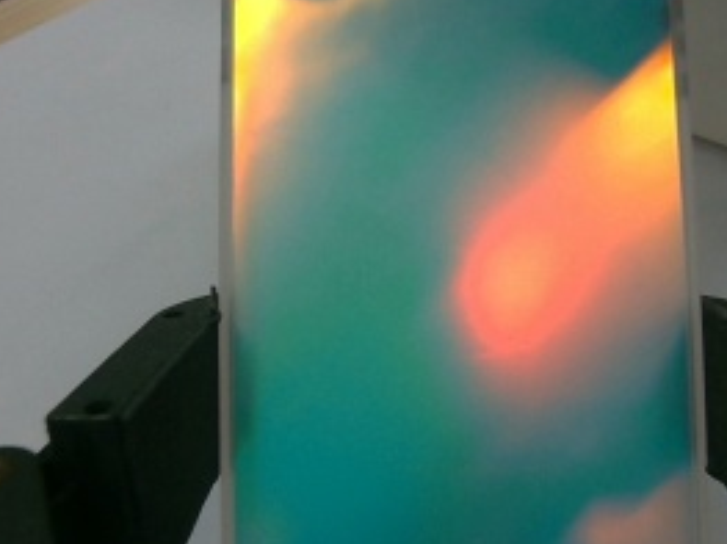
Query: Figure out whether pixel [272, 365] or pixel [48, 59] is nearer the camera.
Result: Pixel [272, 365]
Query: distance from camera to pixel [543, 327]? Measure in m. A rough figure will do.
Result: 0.08 m
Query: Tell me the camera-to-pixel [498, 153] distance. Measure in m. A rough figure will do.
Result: 0.08 m
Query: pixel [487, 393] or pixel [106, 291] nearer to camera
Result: Pixel [487, 393]
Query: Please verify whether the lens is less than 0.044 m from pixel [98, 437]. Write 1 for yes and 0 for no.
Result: 0
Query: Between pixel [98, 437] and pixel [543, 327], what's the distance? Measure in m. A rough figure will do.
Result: 0.06 m
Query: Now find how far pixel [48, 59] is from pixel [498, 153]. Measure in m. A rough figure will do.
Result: 0.33 m
